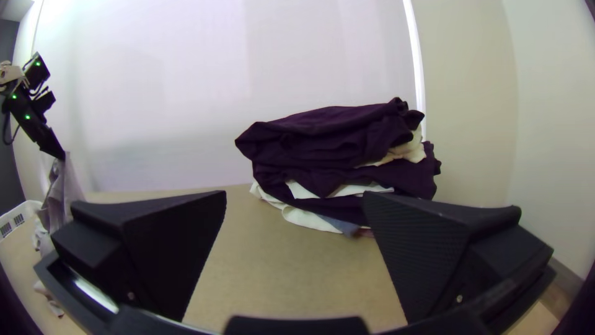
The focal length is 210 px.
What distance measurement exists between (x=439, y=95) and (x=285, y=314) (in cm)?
69.8

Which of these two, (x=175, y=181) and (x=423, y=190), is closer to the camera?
(x=423, y=190)

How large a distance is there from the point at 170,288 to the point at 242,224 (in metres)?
0.326

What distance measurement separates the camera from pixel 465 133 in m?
0.473

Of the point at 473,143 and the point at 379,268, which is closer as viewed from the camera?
the point at 379,268

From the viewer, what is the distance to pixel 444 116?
0.558 meters

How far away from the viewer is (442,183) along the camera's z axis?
585 millimetres

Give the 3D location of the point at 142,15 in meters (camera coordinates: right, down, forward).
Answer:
(-0.539, -0.441, 0.490)

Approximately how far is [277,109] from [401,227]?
0.582 meters

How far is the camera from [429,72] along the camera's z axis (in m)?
0.595

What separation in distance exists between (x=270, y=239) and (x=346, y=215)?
0.404 ft

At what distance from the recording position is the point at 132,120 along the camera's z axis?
0.574m

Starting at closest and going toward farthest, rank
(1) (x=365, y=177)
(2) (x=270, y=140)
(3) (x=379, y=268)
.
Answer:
1. (3) (x=379, y=268)
2. (1) (x=365, y=177)
3. (2) (x=270, y=140)

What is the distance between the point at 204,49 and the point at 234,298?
0.625 m

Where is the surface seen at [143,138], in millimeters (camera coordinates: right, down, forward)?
(-531, -15, 592)

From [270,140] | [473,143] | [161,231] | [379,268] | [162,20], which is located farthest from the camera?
[162,20]

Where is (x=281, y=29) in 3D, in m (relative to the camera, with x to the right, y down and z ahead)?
(-0.050, -0.334, 0.567)

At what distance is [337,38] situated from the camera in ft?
1.938

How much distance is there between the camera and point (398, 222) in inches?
2.76

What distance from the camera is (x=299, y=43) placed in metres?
0.584

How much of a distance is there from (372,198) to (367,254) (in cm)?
20.8

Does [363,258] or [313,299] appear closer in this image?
[313,299]

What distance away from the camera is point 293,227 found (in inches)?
13.24
